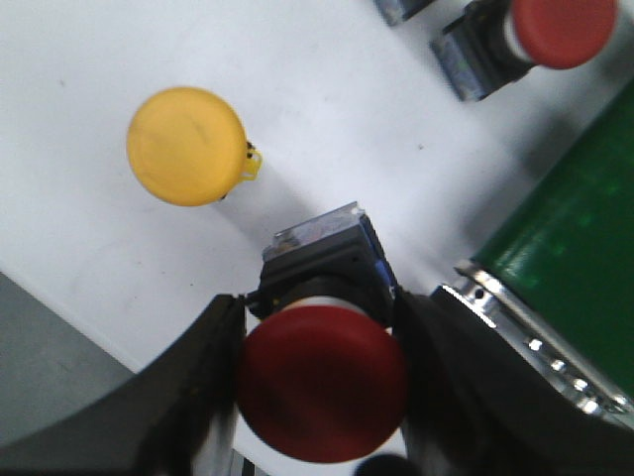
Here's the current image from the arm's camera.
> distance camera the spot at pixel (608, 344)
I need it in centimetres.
about 19.8 centimetres
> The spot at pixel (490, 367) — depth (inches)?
about 3.4 inches
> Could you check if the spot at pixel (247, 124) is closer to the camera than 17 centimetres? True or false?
false
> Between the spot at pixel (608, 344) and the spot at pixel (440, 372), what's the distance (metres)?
about 0.146 metres
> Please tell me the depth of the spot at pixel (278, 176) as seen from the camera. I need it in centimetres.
about 24.2 centimetres
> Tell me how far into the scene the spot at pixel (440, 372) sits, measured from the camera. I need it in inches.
about 3.5 inches
